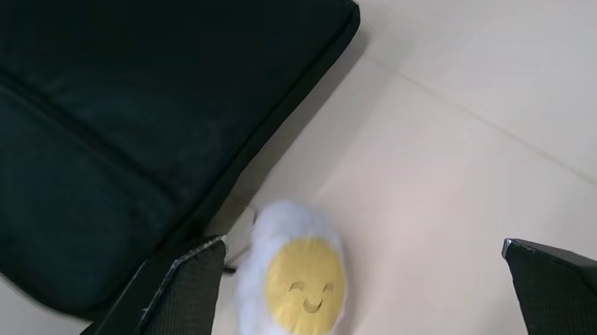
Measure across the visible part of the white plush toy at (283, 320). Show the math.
Physical span ≈ 4.6 cm
Opposite edges: (238, 315), (335, 327)
Apparent span = √((335 − 238)² + (327 − 315)²) = 98 px
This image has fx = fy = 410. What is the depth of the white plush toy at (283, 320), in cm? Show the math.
Depth = focal length × physical span / apparent span = 410 × 4.6 / 98 = 19.2 cm
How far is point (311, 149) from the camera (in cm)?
26.4
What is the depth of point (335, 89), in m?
0.285
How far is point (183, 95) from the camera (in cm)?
24.5
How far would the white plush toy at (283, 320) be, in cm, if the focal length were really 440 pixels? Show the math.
Depth = focal length × physical span / apparent span = 440 × 4.6 / 98 = 20.7 cm
